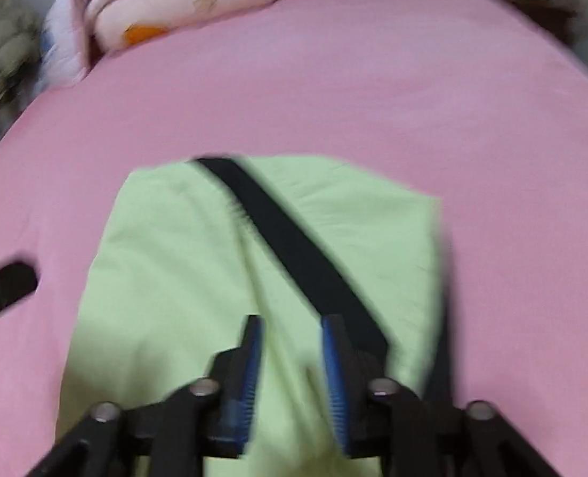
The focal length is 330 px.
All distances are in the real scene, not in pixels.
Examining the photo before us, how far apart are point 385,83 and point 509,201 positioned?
25.2 cm

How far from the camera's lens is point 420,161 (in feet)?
0.994

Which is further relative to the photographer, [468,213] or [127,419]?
[468,213]

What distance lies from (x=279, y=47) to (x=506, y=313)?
1.964ft

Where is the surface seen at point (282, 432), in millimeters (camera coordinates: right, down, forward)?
(-5, 95, 140)

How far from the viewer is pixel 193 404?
0.218 feet

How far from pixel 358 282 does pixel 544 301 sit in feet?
0.531

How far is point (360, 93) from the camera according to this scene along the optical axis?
0.403 meters

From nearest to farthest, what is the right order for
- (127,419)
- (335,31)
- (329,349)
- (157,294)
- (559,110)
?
1. (127,419)
2. (329,349)
3. (157,294)
4. (559,110)
5. (335,31)

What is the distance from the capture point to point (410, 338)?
0.136 metres

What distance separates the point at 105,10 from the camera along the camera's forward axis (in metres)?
0.777

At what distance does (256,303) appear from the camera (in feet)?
0.554

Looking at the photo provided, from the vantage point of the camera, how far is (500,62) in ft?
1.328

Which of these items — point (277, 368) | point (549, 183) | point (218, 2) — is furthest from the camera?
point (218, 2)

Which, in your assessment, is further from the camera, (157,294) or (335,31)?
(335,31)

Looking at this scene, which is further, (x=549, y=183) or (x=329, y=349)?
(x=549, y=183)

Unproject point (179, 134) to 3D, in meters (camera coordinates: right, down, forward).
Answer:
(-0.165, -0.151, 0.436)

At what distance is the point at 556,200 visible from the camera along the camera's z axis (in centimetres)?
23.7

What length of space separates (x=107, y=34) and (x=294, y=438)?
4.113ft

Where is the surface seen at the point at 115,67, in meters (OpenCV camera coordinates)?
(-0.557, -0.537, 0.810)

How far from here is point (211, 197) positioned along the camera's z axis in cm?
20.8

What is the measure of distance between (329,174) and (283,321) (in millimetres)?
93

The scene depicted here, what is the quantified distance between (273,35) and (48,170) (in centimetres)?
55.8
